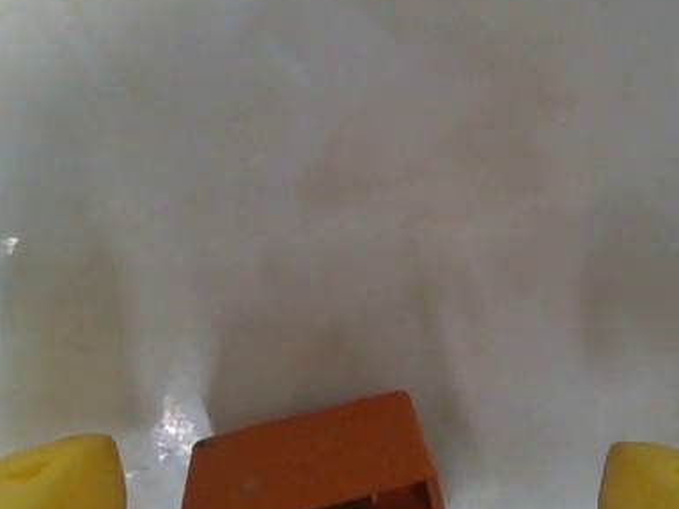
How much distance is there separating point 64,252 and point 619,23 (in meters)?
0.081

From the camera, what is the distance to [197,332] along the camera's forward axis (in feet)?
0.329

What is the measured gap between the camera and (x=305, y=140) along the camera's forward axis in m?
0.093

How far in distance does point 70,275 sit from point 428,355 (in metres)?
0.052

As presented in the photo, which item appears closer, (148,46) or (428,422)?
(148,46)

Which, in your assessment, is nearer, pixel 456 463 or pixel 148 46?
pixel 148 46

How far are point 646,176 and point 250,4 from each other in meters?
0.060

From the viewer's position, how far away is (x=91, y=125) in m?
0.090

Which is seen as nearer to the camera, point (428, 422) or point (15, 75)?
point (15, 75)

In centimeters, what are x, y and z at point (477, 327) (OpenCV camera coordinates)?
(2.1, 1.1, 10.4)

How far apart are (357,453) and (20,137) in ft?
0.195

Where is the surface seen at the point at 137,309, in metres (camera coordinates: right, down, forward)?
(-0.028, 0.008, 0.098)

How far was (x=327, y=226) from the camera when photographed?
9.7 centimetres

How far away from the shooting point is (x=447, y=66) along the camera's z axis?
0.298 ft

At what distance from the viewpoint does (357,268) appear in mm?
99

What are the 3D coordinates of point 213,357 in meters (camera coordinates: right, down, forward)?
(-0.018, 0.015, 0.102)

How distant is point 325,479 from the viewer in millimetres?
87

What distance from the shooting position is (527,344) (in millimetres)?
106

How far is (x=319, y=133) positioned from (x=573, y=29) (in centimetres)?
3.7

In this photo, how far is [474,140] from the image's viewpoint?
0.310ft
